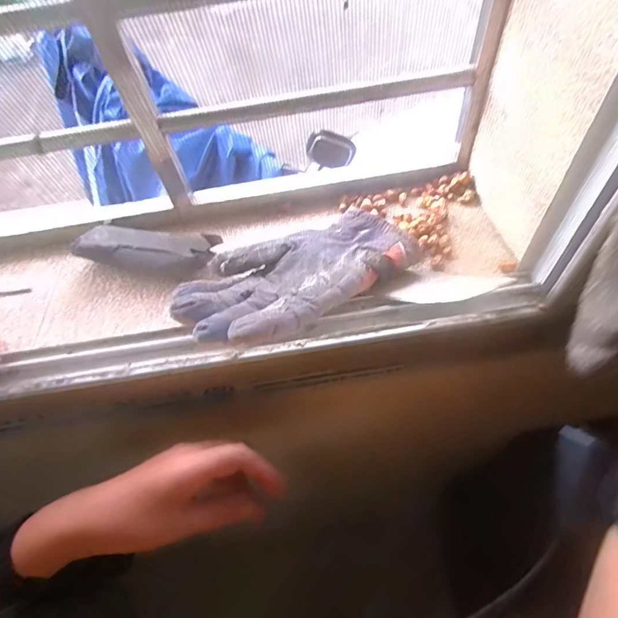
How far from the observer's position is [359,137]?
134.5cm

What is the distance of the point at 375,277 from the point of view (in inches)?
15.77

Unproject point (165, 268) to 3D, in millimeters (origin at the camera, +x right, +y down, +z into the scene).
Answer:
(-171, -48, 486)

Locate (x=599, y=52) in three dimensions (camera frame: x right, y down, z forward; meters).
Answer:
(0.214, -0.189, 0.290)

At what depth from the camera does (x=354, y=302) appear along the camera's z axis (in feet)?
1.387

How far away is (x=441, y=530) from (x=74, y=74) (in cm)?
131.6

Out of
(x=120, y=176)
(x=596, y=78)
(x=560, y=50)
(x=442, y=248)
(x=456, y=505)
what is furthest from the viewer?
(x=456, y=505)

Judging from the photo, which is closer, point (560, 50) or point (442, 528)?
point (560, 50)

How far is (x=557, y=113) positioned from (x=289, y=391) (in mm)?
347

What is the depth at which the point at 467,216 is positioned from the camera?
0.517 metres

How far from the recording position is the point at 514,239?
1.530 feet

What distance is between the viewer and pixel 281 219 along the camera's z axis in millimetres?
563

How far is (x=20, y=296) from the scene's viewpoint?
52.3 centimetres

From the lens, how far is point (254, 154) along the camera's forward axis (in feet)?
2.781

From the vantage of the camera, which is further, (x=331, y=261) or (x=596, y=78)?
(x=331, y=261)

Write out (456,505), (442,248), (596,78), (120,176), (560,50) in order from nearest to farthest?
1. (596,78)
2. (560,50)
3. (442,248)
4. (120,176)
5. (456,505)

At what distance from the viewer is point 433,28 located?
658 mm

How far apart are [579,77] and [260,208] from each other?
38.2 centimetres

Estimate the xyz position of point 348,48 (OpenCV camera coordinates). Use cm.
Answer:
(6.4, -41.5, 64.2)

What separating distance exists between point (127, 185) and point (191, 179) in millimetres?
169

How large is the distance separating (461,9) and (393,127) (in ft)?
2.134

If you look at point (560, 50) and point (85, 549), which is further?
point (560, 50)

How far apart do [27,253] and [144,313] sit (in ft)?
0.776
